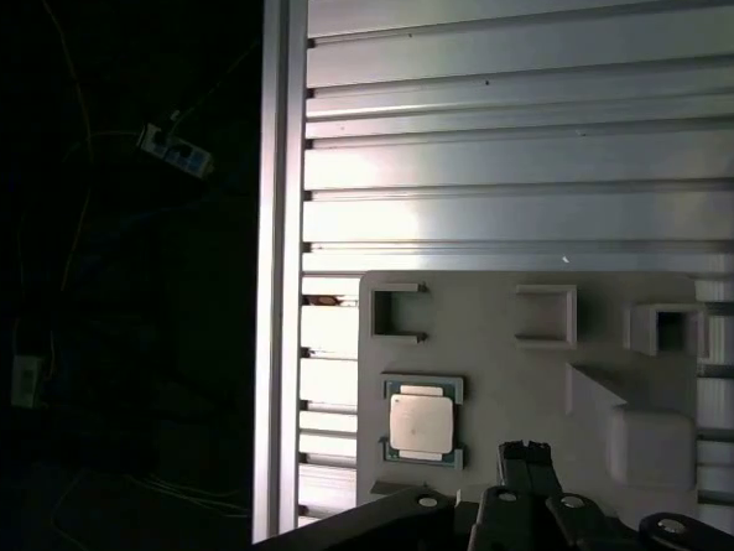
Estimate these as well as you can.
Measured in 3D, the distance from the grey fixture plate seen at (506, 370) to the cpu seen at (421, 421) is 2.6 inches.
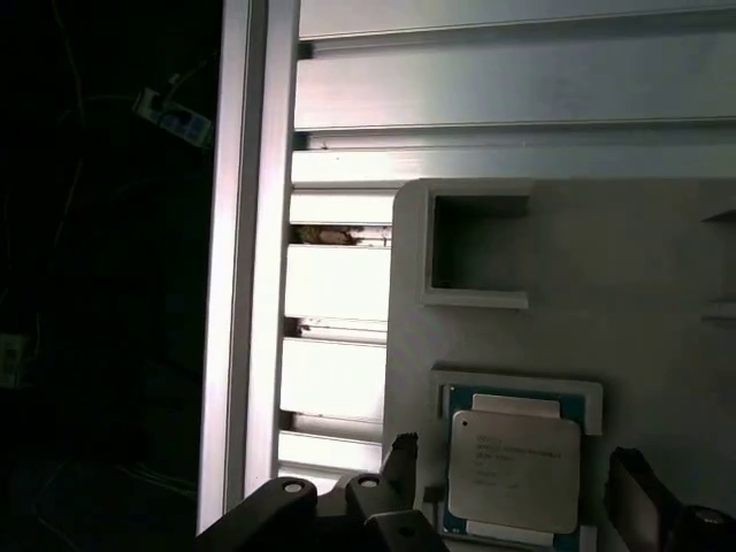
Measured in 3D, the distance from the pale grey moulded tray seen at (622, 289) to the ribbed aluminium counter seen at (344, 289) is 4.0 inches.
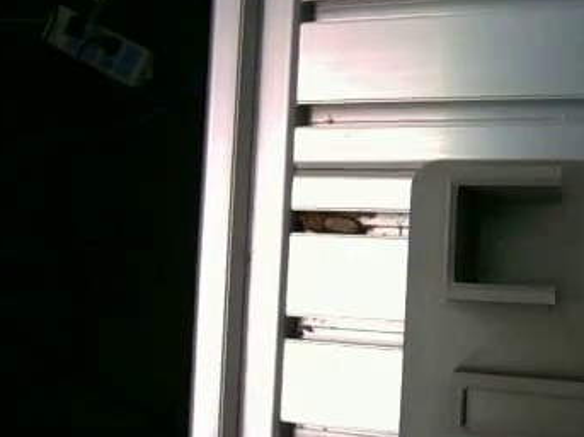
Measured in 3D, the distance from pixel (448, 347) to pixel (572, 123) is 3.4 inches.
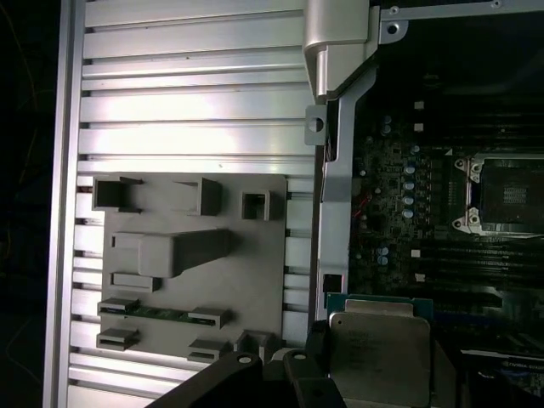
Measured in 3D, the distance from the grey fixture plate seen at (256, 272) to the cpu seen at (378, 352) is 9.6 inches.
